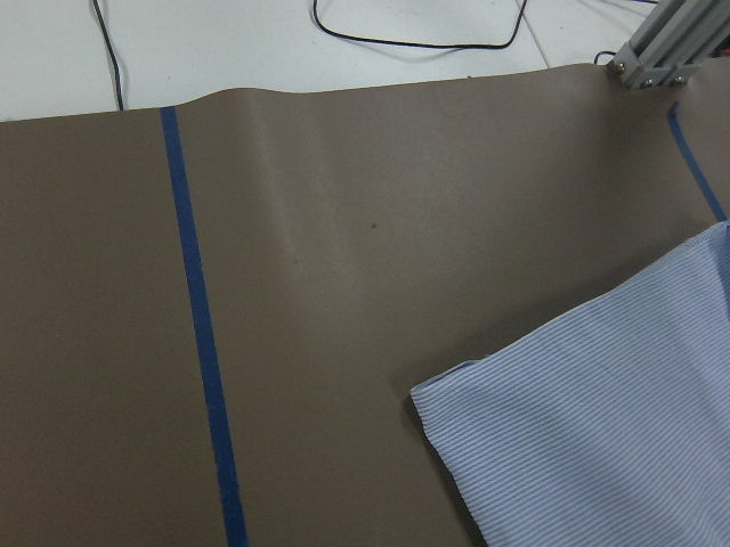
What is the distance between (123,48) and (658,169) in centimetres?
49.3

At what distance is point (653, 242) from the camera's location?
0.395 m

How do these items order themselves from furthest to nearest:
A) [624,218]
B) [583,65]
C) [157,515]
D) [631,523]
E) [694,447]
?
1. [583,65]
2. [624,218]
3. [694,447]
4. [631,523]
5. [157,515]

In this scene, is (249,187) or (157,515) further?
(249,187)

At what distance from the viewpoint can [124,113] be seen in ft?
1.184

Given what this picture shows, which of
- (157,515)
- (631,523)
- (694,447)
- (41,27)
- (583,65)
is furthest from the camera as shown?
(41,27)

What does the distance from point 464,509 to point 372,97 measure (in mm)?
291

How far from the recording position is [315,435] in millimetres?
301

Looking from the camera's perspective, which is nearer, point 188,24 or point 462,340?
point 462,340

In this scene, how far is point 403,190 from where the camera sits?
37.4 centimetres

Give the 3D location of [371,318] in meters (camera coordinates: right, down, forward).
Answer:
(0.004, 0.026, 0.334)

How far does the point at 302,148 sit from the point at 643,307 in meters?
0.263

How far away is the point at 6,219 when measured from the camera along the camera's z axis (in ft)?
1.049

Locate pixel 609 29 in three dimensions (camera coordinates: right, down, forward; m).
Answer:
(0.295, -0.300, 0.639)

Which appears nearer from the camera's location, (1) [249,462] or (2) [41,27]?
(1) [249,462]

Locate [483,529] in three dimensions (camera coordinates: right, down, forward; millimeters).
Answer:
(65, 141, 295)

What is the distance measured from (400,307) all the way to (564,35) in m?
0.462

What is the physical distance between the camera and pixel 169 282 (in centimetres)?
32.1

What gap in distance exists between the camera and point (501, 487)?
30.6cm

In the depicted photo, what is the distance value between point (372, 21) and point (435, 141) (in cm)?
25.9

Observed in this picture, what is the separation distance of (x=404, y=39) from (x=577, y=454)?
454 mm

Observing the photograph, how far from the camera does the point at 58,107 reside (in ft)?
1.547

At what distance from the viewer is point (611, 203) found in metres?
0.402
